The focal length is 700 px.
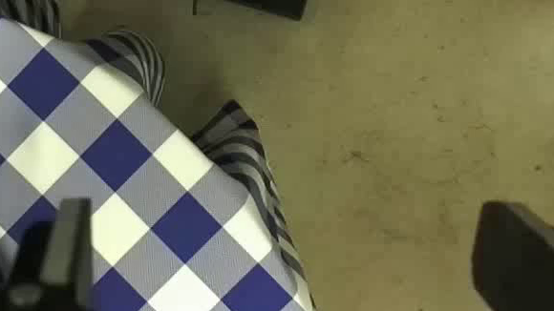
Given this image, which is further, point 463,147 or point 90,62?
point 463,147

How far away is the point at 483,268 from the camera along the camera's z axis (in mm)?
170

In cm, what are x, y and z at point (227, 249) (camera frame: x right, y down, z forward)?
(-4.0, 7.6, 56.6)

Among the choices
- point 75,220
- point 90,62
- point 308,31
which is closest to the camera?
point 75,220

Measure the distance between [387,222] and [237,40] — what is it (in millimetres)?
428

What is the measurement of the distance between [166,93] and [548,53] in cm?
68.0

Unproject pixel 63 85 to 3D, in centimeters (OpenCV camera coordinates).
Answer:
(-16.8, -5.6, 53.4)

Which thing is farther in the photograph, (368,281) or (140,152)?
(368,281)

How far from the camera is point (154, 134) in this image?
1.803 feet

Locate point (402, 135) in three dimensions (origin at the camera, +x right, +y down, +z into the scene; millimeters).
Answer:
(219, -36, 1321)

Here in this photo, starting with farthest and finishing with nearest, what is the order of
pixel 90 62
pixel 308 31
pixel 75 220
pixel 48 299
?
pixel 308 31 → pixel 90 62 → pixel 75 220 → pixel 48 299

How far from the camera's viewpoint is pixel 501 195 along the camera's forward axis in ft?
4.474

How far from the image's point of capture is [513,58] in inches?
52.78

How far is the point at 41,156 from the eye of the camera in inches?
21.13

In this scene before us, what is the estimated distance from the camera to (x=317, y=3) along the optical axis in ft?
4.176

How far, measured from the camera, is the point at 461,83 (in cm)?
133.0

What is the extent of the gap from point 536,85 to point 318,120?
0.390m

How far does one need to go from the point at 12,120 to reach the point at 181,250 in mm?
170

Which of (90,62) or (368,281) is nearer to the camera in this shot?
(90,62)

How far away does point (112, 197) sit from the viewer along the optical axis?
54.8 centimetres

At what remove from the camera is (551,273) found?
14.4 cm

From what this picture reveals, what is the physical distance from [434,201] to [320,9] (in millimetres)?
405

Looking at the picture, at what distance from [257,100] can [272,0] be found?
18.3cm
